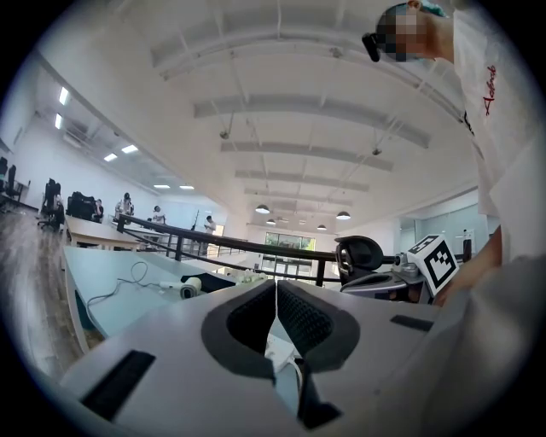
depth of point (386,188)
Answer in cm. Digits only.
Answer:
395.8
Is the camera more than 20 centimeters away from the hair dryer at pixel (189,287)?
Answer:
yes
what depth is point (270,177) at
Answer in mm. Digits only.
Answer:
4925
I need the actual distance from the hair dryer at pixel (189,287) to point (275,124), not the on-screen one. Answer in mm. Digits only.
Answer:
3450
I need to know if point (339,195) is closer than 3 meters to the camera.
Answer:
no
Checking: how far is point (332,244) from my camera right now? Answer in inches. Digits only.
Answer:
238.7
